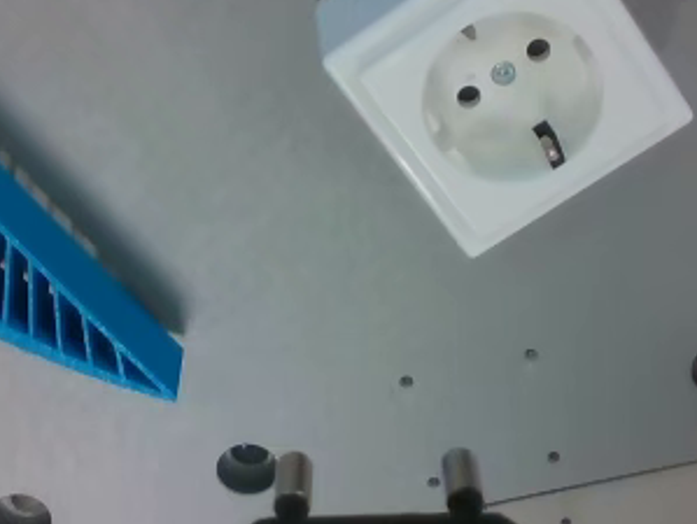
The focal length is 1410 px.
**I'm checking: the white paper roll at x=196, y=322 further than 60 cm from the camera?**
I don't see a white paper roll.

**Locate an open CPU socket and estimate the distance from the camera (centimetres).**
I can't spot any open CPU socket.

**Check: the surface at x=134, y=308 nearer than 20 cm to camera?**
no

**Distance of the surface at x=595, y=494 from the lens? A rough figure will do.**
Looks like 41 cm.

